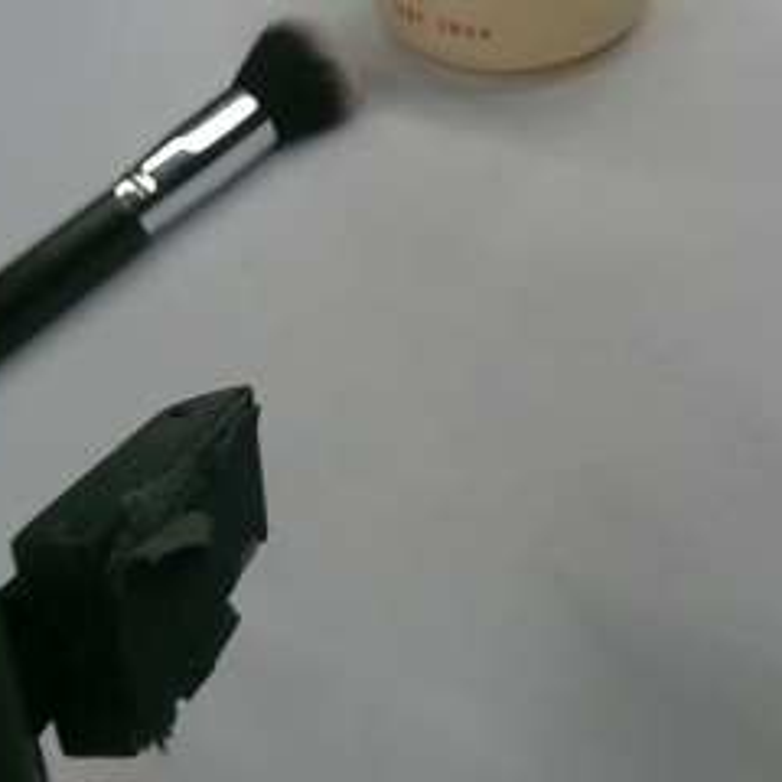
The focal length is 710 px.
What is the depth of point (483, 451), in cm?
17.0
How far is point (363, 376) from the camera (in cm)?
18.3
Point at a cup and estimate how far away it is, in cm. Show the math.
Pixel: (509, 34)
Opposite edges: (395, 37), (620, 37)
Span in the image = 620 - 395 = 225 px
True span ≈ 7.5 cm
Depth = focal length * true span / span in the image = 710 * 7.5 / 225 = 23.7 cm
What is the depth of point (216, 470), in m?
0.081
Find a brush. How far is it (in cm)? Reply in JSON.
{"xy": [99, 223], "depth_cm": 19.7}
